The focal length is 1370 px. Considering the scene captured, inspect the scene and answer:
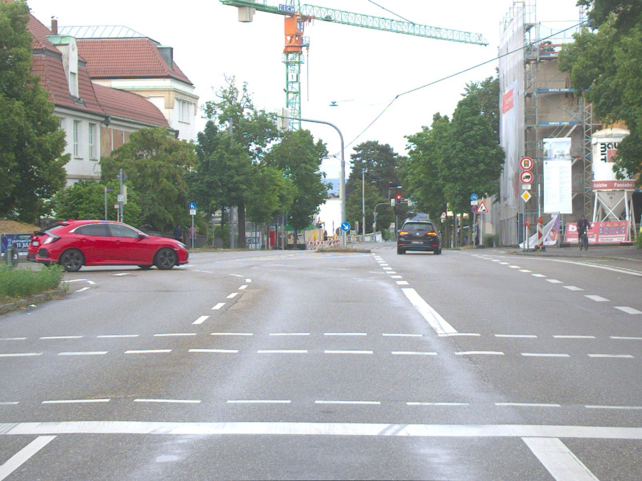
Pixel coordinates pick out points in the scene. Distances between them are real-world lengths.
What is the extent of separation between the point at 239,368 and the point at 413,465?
5154 mm

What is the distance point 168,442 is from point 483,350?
6.60m

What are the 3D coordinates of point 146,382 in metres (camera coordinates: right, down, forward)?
(-1.51, 1.22, 11.92)

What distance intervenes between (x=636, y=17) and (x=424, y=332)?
41.5 meters

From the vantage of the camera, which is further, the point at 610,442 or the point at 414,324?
the point at 414,324

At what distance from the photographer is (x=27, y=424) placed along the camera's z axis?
9862mm

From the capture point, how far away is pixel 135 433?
927 cm

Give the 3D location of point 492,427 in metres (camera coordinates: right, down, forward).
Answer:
(1.20, 1.31, 9.65)

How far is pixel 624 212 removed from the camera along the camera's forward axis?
255ft

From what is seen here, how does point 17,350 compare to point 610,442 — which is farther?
point 17,350

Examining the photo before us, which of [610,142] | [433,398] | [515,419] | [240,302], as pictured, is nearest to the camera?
[515,419]

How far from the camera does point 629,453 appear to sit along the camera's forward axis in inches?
342

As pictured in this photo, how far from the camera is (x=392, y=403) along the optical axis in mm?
10780

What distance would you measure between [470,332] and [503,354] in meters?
2.67

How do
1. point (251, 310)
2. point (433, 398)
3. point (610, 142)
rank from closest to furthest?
point (433, 398), point (251, 310), point (610, 142)

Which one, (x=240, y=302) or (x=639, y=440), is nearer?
(x=639, y=440)

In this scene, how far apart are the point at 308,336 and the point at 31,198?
54.0m

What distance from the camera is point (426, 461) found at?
326 inches

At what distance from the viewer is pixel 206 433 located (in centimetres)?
935

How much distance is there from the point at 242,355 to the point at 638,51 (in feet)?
130

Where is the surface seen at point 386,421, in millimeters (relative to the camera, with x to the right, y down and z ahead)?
(466, 1290, 9828)

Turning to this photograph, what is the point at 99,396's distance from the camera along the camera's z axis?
11.1 meters

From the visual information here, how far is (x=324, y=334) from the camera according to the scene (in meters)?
16.5
